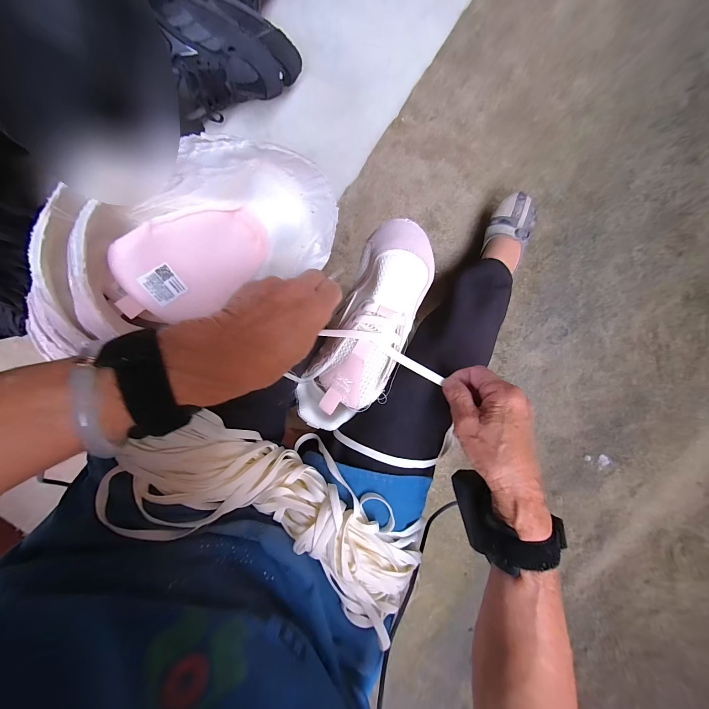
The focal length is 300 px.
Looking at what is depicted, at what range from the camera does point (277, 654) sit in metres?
0.218

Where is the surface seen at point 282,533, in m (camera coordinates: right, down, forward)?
(-0.071, 0.176, 0.292)

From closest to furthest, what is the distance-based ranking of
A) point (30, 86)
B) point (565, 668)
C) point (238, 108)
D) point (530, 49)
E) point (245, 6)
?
point (565, 668), point (30, 86), point (245, 6), point (238, 108), point (530, 49)

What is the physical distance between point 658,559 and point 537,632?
100.6cm

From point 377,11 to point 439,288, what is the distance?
0.540 meters

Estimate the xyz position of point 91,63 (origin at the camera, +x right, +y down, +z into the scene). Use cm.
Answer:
(-38.1, -42.2, 43.1)

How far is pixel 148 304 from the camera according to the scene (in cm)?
23.1

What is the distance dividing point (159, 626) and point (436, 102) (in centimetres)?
86.0

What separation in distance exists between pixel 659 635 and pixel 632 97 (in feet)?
4.691

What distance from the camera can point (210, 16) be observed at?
1.408 feet

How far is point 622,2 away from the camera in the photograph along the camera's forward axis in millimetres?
624

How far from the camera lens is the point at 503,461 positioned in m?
0.230

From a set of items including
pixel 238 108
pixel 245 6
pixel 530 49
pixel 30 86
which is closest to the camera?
pixel 30 86

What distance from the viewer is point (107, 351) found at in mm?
162

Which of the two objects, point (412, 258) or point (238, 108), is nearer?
point (412, 258)

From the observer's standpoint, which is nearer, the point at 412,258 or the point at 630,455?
the point at 412,258

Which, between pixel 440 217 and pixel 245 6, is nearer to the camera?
pixel 245 6

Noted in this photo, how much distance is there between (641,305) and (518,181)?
0.423 metres

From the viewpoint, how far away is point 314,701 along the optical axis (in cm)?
21.1

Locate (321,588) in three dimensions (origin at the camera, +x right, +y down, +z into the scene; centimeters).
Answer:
(-3.1, 22.0, 28.0)

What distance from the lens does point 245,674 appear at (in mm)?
191

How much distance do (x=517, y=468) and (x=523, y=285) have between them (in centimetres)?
57.5

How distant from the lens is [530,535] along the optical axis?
213 millimetres
